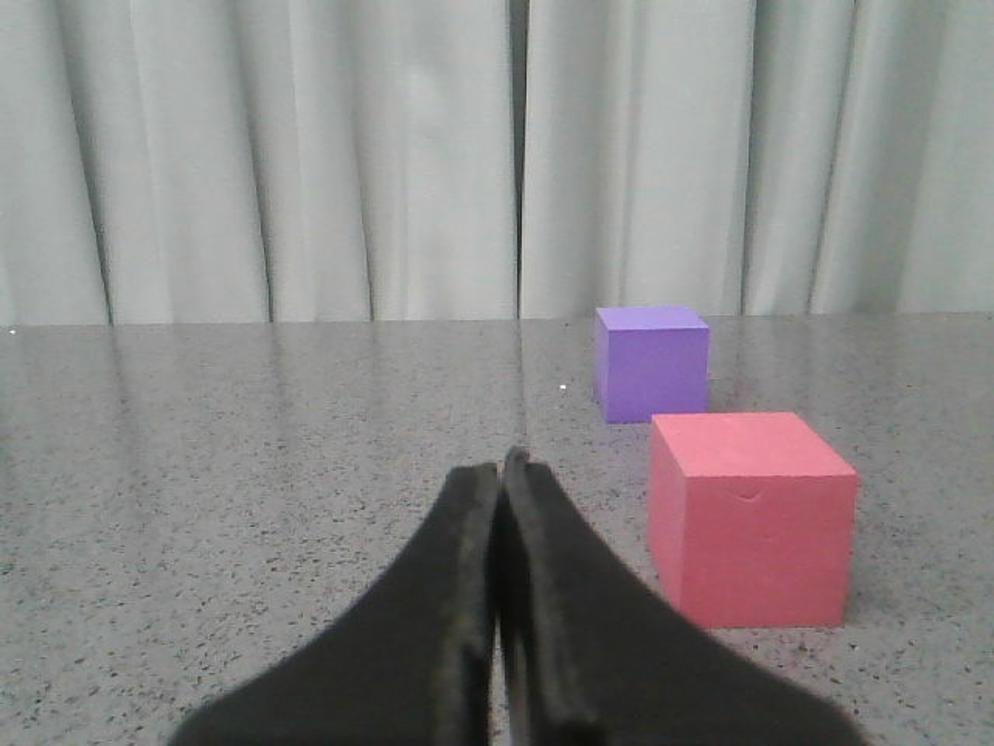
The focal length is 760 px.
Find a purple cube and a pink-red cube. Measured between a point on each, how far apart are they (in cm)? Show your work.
Purple cube: at (649, 345), depth ≈ 45.7 cm
Pink-red cube: at (750, 493), depth ≈ 26.5 cm
Difference across the image ≈ 4.9 cm
Depth difference = 45.7 - 26.5 = 19.2 cm
Straight-line distance = √(difference across the image² + depth difference²) = √(4.9² + 19.2²) = 19.8 cm
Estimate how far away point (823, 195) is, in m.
0.708
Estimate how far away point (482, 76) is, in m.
0.676
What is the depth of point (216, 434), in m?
0.471
